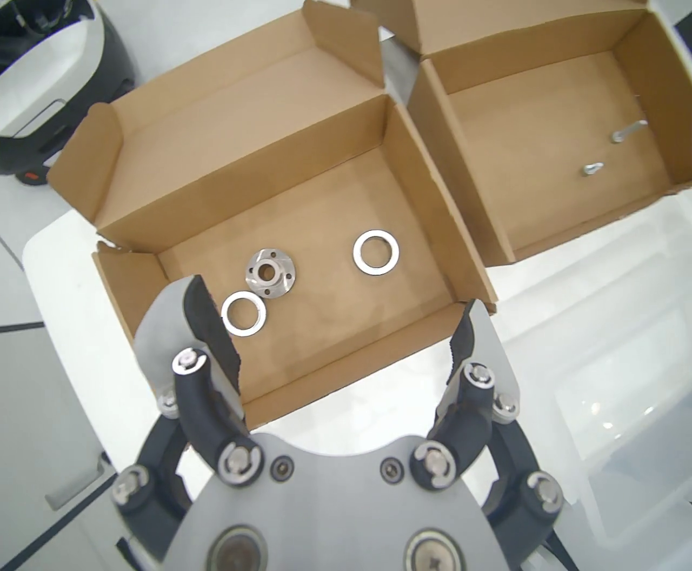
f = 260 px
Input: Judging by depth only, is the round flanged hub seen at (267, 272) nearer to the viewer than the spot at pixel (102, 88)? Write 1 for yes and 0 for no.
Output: 1
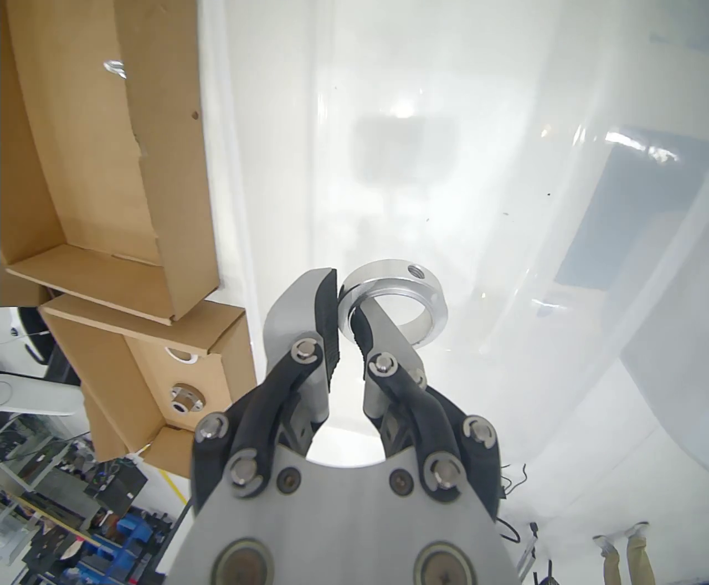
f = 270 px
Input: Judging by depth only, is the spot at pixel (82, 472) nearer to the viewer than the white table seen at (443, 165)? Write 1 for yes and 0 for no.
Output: 0
